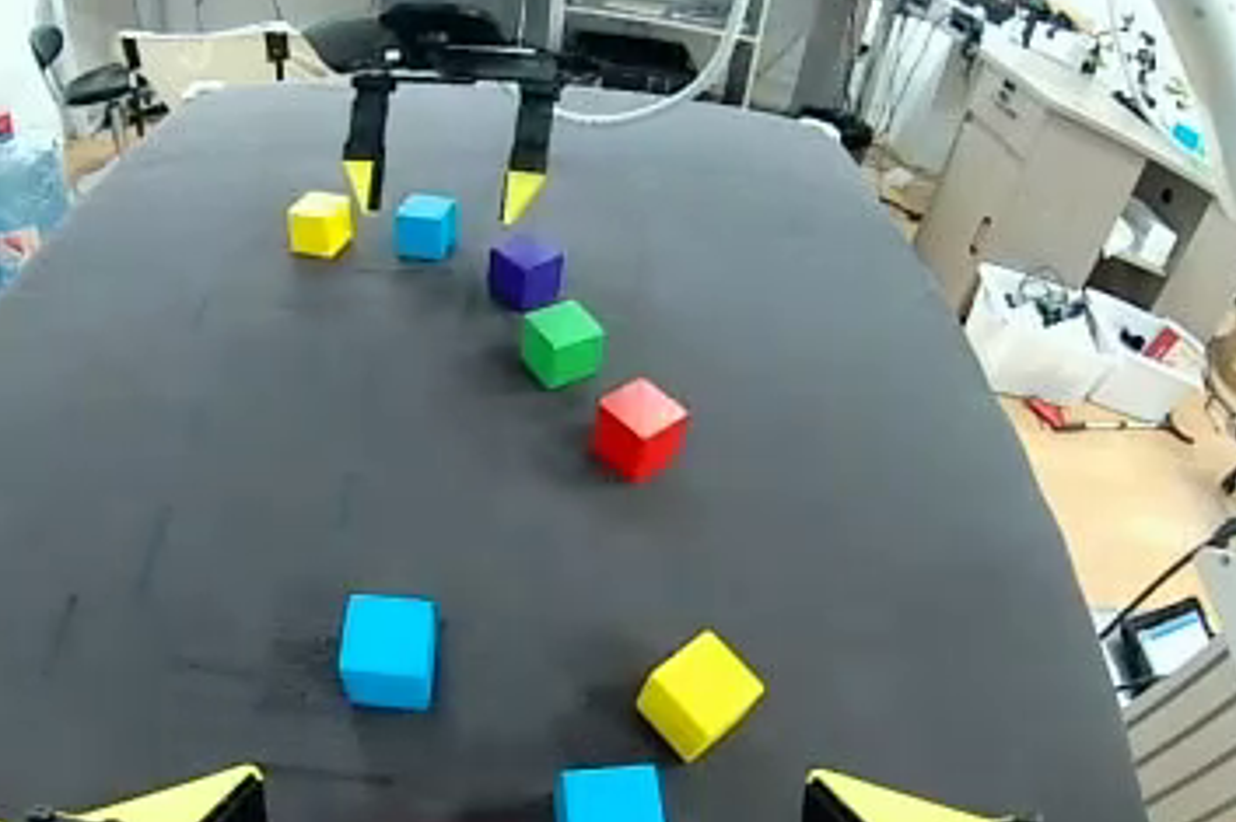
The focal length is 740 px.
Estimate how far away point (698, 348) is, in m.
0.41
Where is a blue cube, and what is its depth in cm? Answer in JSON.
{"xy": [610, 802], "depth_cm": 21.9}
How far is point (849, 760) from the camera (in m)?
0.26
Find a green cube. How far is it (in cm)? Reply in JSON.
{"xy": [561, 341], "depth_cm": 35.6}
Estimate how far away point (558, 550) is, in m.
0.32
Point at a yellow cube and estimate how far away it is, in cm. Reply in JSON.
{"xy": [695, 697], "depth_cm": 24.3}
